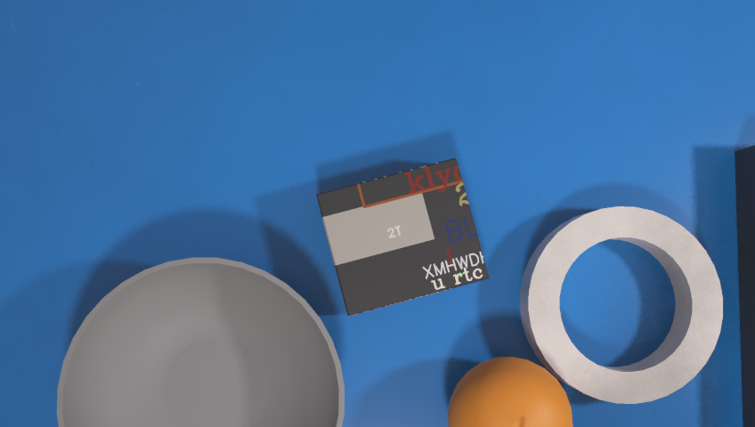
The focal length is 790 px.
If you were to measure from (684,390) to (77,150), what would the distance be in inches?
15.26

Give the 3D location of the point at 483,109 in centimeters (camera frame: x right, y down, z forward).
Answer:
(6.5, -6.3, 47.8)

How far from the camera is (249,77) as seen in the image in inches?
18.72

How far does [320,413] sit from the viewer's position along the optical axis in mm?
440

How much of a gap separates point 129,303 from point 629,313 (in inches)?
11.40

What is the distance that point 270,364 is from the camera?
1.502 feet

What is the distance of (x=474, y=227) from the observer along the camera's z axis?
17.38 inches

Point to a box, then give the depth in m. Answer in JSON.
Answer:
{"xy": [401, 237], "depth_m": 0.440}

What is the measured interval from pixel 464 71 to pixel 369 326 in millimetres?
164

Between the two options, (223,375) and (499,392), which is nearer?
(499,392)

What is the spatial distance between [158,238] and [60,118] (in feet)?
0.308

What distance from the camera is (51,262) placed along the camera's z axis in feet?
1.521

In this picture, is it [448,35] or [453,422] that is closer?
[453,422]

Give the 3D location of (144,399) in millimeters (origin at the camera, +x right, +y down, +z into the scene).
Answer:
(-134, 108, 454)

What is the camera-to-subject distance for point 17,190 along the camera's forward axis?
18.37 inches

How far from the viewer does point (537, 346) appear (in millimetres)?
446

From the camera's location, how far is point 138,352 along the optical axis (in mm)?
452

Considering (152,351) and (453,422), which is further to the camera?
(152,351)
